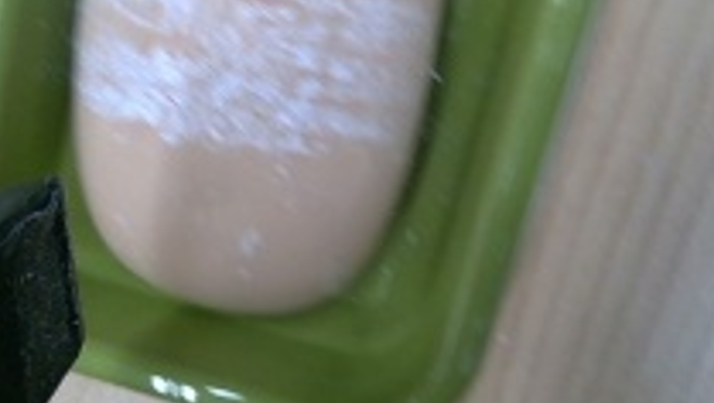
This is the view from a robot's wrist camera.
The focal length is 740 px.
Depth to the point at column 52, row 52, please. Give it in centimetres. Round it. 13
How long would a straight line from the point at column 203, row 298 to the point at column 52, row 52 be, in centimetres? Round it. 5
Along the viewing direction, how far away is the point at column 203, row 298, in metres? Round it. 0.12
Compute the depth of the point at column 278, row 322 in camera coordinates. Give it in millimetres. 139
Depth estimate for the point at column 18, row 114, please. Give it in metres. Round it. 0.12
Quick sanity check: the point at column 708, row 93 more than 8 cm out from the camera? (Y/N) Y.
